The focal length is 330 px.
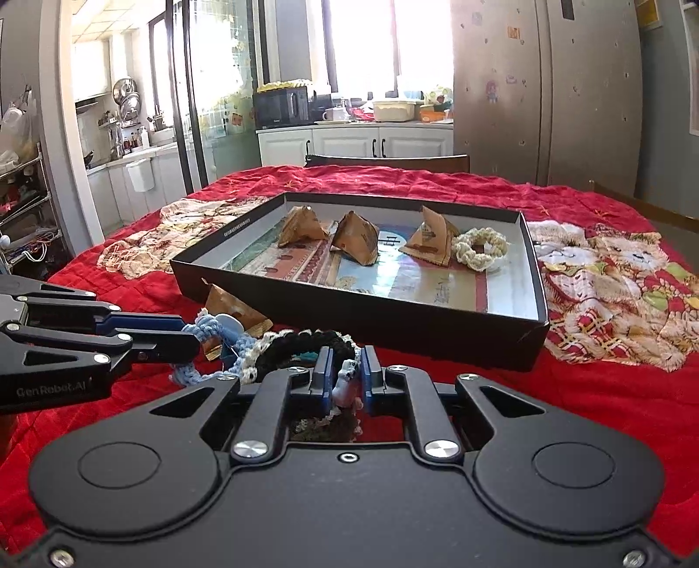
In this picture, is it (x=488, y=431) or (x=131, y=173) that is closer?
(x=488, y=431)

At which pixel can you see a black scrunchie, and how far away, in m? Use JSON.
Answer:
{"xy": [302, 345], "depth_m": 0.149}

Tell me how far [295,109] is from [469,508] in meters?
2.229

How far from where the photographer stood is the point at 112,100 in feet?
9.028

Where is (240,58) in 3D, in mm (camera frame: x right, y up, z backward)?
(-795, 1616, -1939)

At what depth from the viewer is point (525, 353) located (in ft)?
0.597

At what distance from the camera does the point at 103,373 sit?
10.8cm

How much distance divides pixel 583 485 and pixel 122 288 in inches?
16.85

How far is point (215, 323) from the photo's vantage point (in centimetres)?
18.8

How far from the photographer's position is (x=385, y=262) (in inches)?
12.73

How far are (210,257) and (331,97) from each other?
83.66 inches

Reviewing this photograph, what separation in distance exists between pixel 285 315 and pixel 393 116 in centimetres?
184.8

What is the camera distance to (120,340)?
131 millimetres

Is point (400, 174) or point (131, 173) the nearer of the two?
point (400, 174)

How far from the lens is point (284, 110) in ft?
6.470

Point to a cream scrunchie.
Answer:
(479,248)

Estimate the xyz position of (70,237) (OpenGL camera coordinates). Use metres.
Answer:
(-1.281, 0.177, -1.093)

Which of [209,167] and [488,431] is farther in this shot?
[209,167]

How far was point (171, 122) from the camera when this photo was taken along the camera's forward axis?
2917 millimetres
